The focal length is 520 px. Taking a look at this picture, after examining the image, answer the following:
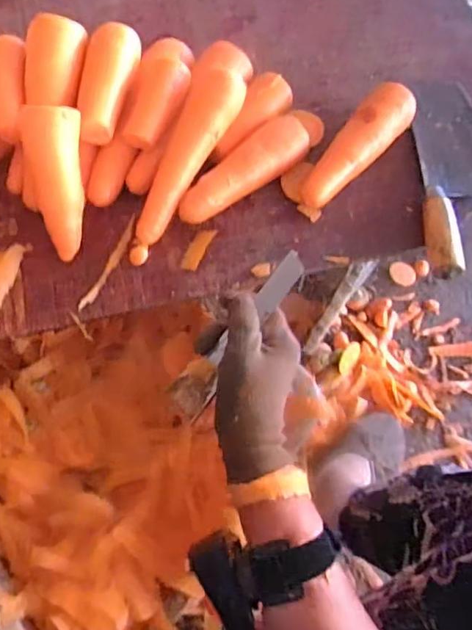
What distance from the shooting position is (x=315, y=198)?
0.51 m

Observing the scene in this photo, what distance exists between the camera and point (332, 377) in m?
0.81

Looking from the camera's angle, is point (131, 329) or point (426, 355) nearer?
point (131, 329)

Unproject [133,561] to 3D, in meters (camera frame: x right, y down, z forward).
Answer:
(-0.096, 0.225, 0.503)

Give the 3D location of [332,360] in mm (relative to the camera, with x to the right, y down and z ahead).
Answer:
(149, 68, 817)

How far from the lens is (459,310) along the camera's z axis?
2.871ft

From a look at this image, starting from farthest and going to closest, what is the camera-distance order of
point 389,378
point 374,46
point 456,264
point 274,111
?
point 389,378, point 374,46, point 274,111, point 456,264

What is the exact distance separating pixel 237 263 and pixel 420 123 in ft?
0.90

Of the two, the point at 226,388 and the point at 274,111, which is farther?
the point at 274,111

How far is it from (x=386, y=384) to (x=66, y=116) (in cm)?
59.2

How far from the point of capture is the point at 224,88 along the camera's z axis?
1.599 ft

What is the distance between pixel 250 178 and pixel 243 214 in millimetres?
42

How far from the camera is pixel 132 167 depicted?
1.712ft

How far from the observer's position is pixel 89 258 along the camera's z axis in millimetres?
518

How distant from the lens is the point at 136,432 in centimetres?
56.2

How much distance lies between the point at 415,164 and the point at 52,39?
1.316 feet

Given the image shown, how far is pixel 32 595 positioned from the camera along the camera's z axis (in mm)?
499

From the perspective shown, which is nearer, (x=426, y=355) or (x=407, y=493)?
(x=407, y=493)

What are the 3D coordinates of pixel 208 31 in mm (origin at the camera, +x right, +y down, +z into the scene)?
(-35, -360, 620)

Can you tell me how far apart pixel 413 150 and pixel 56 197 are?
15.19 inches

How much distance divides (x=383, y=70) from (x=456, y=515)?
0.49 metres

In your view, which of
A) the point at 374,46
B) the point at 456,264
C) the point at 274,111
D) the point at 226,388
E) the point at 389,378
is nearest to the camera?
the point at 226,388

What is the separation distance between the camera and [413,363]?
851 mm
